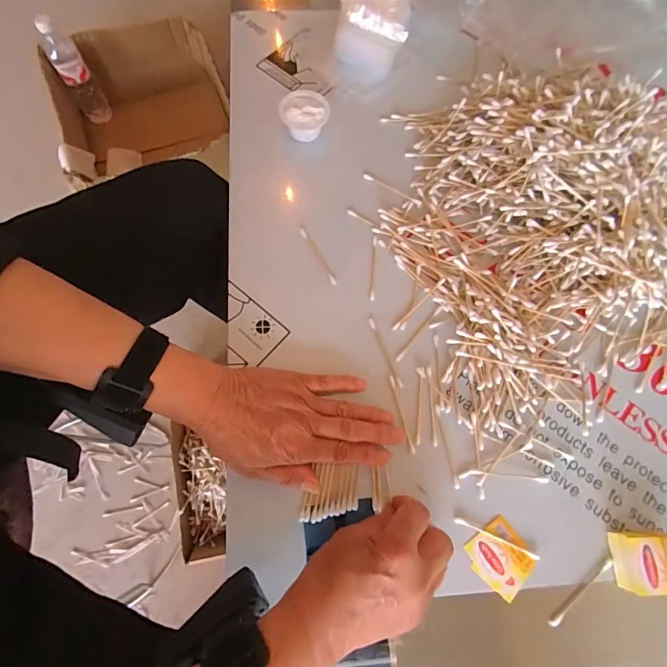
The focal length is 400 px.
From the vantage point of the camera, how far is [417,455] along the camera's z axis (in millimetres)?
356

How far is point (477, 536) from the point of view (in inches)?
13.15

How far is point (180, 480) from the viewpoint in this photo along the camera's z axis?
713mm

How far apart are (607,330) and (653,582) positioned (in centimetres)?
21.1

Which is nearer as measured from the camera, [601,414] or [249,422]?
[249,422]

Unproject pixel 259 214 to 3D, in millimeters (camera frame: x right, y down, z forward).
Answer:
(-77, -124, 416)

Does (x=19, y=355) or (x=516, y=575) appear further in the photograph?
(x=516, y=575)

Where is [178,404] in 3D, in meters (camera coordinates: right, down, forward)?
(-0.118, 0.055, 0.308)

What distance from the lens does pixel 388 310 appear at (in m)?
0.39

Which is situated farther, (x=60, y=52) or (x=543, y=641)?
(x=60, y=52)

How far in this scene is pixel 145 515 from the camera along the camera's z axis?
2.412 ft

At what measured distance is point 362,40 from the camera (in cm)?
46.5

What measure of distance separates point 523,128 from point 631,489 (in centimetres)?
33.9

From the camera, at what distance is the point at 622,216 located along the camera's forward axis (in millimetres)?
367

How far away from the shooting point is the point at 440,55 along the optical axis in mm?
504

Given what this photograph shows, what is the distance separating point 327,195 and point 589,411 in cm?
33.4

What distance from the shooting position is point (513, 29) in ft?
1.65

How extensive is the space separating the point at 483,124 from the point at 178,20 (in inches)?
34.97

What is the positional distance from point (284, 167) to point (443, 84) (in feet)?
0.73

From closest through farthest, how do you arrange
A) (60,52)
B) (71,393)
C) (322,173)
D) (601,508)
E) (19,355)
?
(19,355), (71,393), (601,508), (322,173), (60,52)

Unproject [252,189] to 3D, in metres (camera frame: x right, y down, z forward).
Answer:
(-0.086, -0.152, 0.424)

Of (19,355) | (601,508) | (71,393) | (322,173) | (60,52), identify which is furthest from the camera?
(60,52)

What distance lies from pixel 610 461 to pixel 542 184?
0.864 feet
